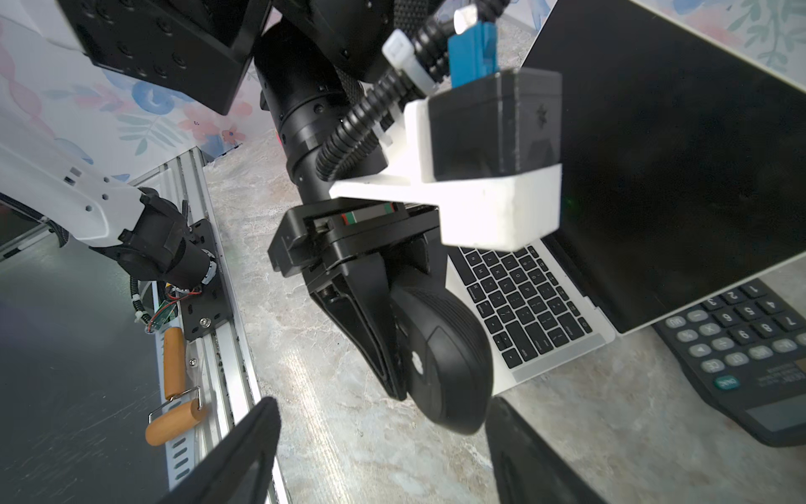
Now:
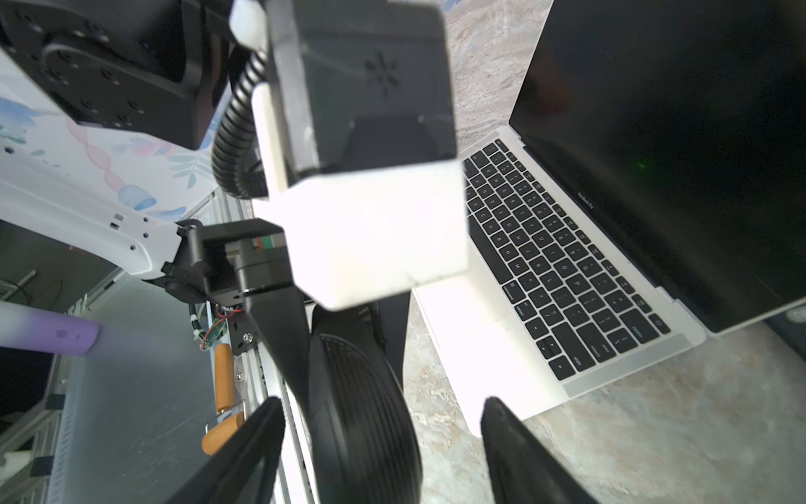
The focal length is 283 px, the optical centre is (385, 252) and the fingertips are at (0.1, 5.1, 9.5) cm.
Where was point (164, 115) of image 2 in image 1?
[206, 75]
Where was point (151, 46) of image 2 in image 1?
[211, 7]
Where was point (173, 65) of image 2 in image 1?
[226, 28]
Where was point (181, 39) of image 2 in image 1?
[244, 5]
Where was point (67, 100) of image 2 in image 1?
[94, 38]
